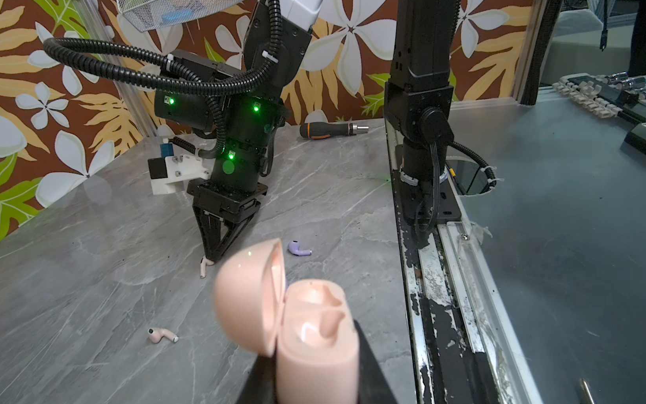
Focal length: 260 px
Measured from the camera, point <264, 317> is 6.6 cm away.
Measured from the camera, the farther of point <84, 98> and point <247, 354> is point <84, 98>.
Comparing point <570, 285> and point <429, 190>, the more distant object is point <429, 190>.
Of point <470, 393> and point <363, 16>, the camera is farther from point <363, 16>.
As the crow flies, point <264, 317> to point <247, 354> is 24.1 cm.
